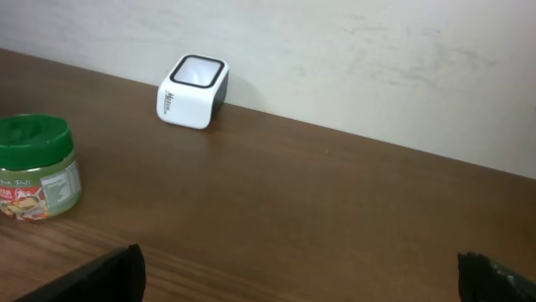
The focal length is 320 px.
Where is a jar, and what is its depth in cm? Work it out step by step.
Location: (28, 156)
Opposite edges: (20, 114), (40, 219)
Apparent size = √((40 - 20)² + (219 - 114)²) = 107 px
Real size ≈ 10.0 cm
Distance from the camera = focal length · real size / apparent size = 320 · 10.0 / 107 = 29.9 cm
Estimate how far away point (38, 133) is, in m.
0.290
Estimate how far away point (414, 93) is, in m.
0.583
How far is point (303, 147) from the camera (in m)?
0.546
